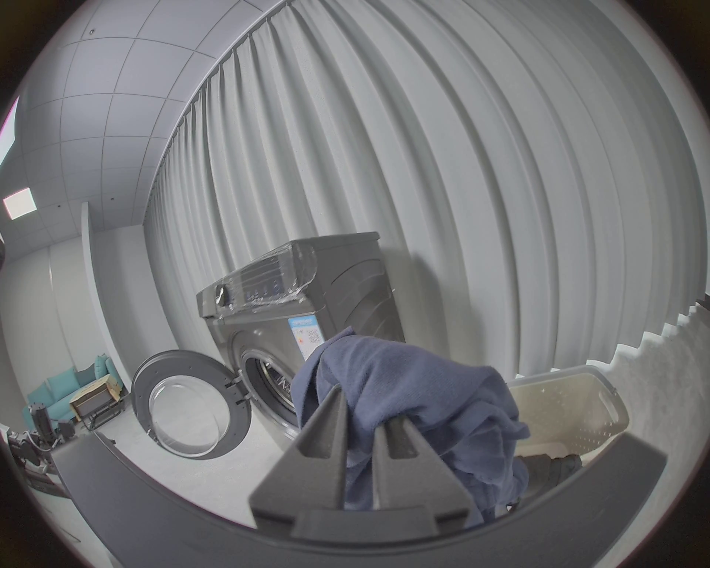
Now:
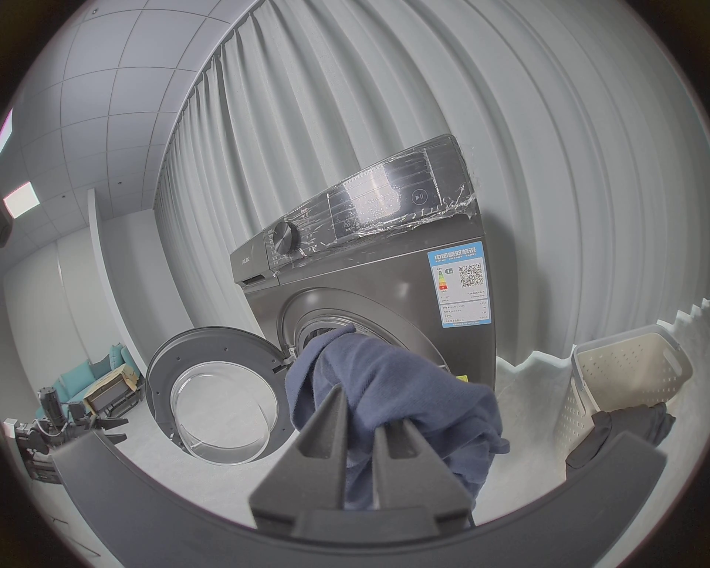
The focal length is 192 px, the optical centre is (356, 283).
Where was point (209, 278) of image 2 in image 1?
[190, 299]
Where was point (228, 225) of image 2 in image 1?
[207, 254]
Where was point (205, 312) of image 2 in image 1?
[186, 328]
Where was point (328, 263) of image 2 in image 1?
[245, 316]
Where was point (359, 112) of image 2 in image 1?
[308, 167]
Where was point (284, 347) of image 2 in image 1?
[235, 368]
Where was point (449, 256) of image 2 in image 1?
[300, 322]
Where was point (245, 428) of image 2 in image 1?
[204, 430]
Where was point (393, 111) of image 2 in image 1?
[337, 164]
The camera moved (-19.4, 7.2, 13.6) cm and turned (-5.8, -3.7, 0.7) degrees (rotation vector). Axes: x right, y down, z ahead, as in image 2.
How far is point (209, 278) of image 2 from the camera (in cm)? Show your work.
Same point in image 1: (190, 299)
Lens distortion: too large to triangulate
Estimated depth ~ 178.8 cm
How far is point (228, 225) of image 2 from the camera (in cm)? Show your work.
Same point in image 1: (207, 254)
Lens distortion: too large to triangulate
Estimated depth ~ 125.8 cm
